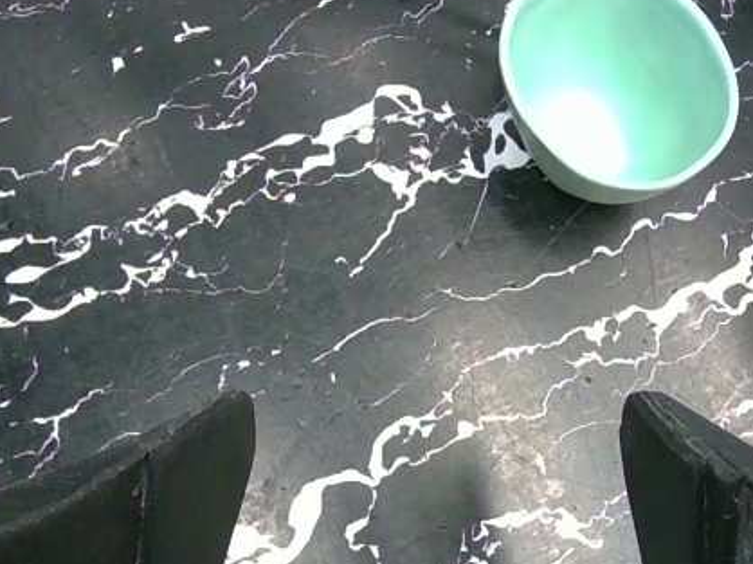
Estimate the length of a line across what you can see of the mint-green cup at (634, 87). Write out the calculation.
True span ≈ 9.0 cm
Edge pixels: (499, 60), (738, 108)
Span in pixels = √((738 - 499)² + (108 - 60)²) = 244 px
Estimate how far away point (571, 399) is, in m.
0.295
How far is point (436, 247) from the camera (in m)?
0.303
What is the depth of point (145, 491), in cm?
9.6
